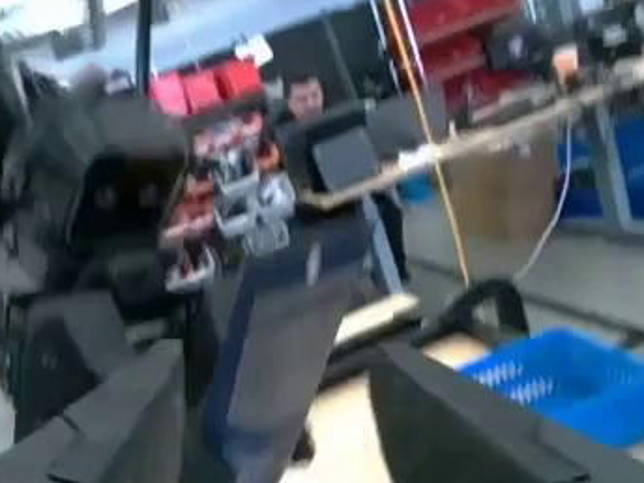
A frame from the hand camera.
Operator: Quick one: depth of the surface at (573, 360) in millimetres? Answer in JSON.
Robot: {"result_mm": 563}
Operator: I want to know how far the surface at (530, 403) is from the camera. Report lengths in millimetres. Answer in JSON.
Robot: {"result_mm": 572}
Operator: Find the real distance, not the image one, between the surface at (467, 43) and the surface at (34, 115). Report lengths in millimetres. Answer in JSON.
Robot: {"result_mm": 4333}
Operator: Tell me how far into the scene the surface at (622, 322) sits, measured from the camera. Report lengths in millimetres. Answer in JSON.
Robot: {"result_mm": 2530}
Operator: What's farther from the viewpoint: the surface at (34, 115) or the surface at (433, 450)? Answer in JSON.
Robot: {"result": "surface at (34, 115)"}
